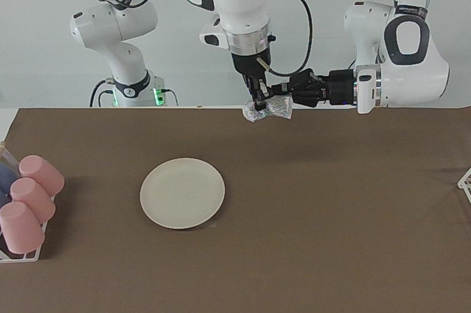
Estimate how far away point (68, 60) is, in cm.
179.7
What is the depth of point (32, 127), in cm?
117.9
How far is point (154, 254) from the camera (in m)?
0.944
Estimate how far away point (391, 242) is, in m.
0.972
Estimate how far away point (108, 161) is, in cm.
111.1
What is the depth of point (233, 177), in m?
1.086
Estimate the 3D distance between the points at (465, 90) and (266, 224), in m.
1.642
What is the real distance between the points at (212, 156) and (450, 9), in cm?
131.7
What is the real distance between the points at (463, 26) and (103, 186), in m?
1.705
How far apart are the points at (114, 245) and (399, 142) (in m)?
0.873
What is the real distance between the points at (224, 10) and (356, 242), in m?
0.642
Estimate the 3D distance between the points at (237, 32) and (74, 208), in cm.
66.9
